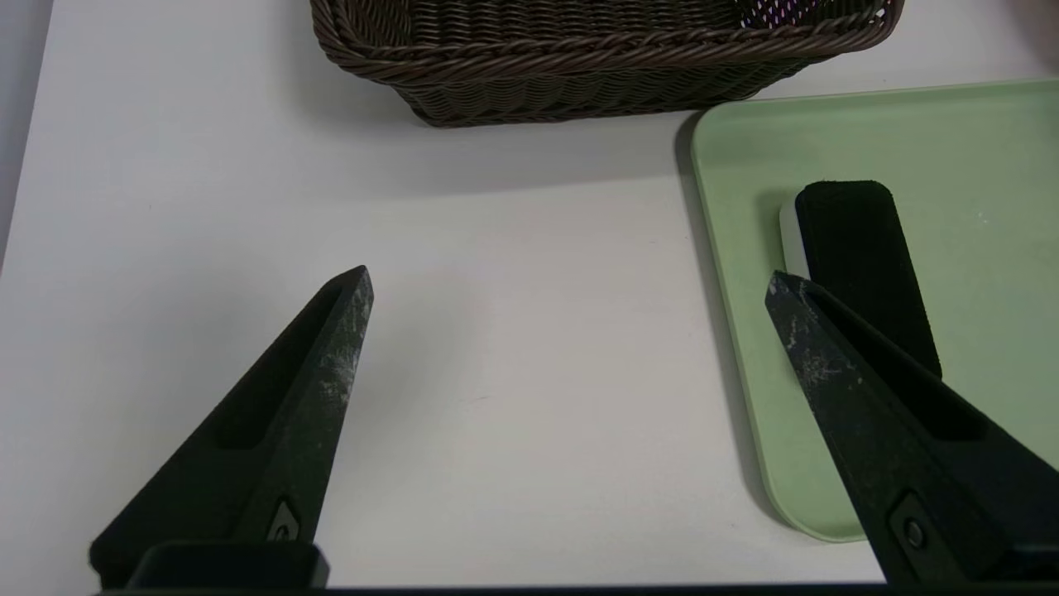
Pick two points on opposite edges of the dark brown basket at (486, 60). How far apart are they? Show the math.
Physical span ≈ 24.3 cm
Opposite edges: (336, 62), (812, 62)
Apparent span = 812 - 336 = 476 px
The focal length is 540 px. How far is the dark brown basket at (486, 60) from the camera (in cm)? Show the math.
Distance from the camera = focal length · physical span / apparent span = 540 · 24.3 / 476 = 27.6 cm
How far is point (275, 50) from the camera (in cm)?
37.1
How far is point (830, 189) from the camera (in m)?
0.308
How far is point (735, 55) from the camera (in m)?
0.262
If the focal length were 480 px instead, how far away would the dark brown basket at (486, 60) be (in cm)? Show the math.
Distance from the camera = focal length · physical span / apparent span = 480 · 24.3 / 476 = 24.5 cm
